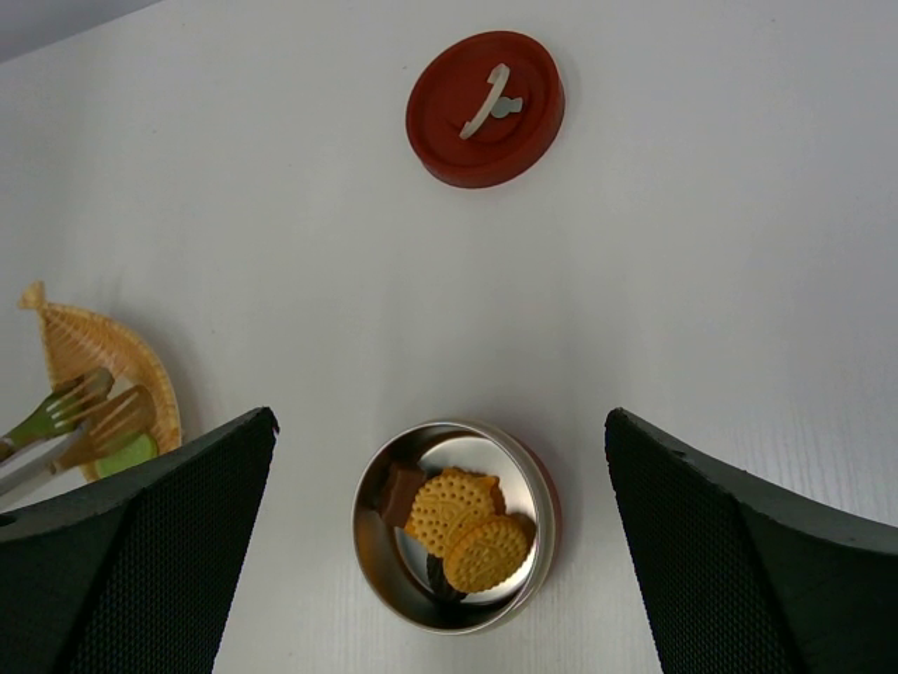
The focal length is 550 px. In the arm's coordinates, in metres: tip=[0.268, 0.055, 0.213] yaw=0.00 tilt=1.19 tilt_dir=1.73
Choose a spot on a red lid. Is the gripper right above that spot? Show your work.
Red lid: pixel (486, 145)
Where the gripper would land: (562, 463)
Error right in the image: about -0.036 m
Error up in the image: about 0.212 m
Image right, in the arm's axes = (cos(yaw), sin(yaw)) = (cos(0.00), sin(0.00)) = (1.000, 0.000)
Image up, in the arm's axes = (-sin(yaw), cos(yaw)) = (0.000, 1.000)
Move = error right * image right + error up * image up = -0.036 * (1.000, 0.000) + 0.212 * (0.000, 1.000) = (-0.036, 0.212) m
Goal = tip + move = (0.268, 0.055) + (-0.036, 0.212) = (0.232, 0.267) m
Distance to move = sqrt((-0.036)^2 + 0.212^2) = 0.215 m
Lined up (within 0.02 m)? 0.215 >= 0.02, so no
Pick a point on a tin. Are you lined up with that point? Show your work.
Tin: pixel (421, 452)
Where the gripper would land: (562, 463)
Error right in the image: about -0.084 m
Error up in the image: about 0.007 m
Image right, in the arm's axes = (cos(yaw), sin(yaw)) = (cos(0.00), sin(0.00)) = (1.000, 0.000)
Image up, in the arm's axes = (-sin(yaw), cos(yaw)) = (0.000, 1.000)
Move = error right * image right + error up * image up = -0.084 * (1.000, 0.000) + 0.007 * (0.000, 1.000) = (-0.084, 0.007) m
Goal = tip + move = (0.268, 0.055) + (-0.084, 0.007) = (0.184, 0.062) m
Distance to move = sqrt((-0.084)^2 + 0.007^2) = 0.084 m
Lined up (within 0.02 m)? 0.084 >= 0.02, so no
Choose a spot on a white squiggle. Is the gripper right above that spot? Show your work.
White squiggle: pixel (493, 98)
Where the gripper would land: (562, 463)
Error right in the image: about -0.023 m
Error up in the image: about 0.229 m
Image right, in the arm's axes = (cos(yaw), sin(yaw)) = (cos(0.00), sin(0.00)) = (1.000, 0.000)
Image up, in the arm's axes = (-sin(yaw), cos(yaw)) = (0.000, 1.000)
Move = error right * image right + error up * image up = -0.023 * (1.000, 0.000) + 0.229 * (0.000, 1.000) = (-0.023, 0.229) m
Goal = tip + move = (0.268, 0.055) + (-0.023, 0.229) = (0.245, 0.284) m
Distance to move = sqrt((-0.023)^2 + 0.229^2) = 0.230 m
Lined up (within 0.02 m)? 0.230 >= 0.02, so no
